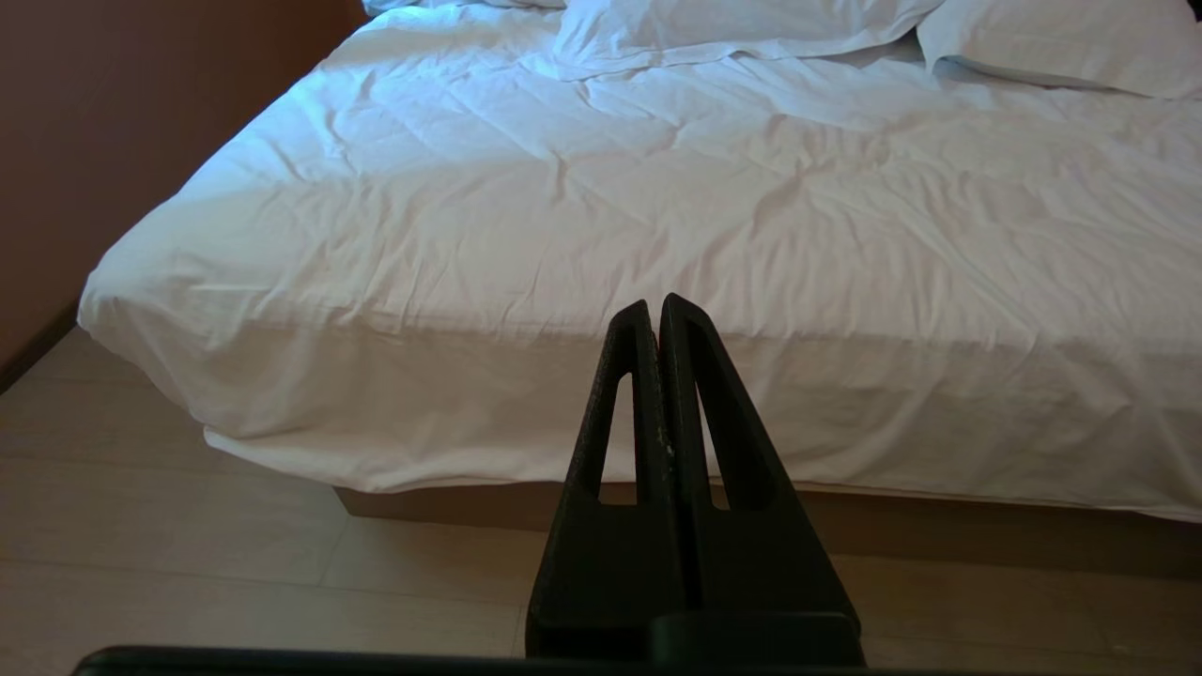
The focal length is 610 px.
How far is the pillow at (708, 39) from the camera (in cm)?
107.9
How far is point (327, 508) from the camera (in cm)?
117.9
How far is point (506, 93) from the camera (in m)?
1.011
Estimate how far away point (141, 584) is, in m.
1.113
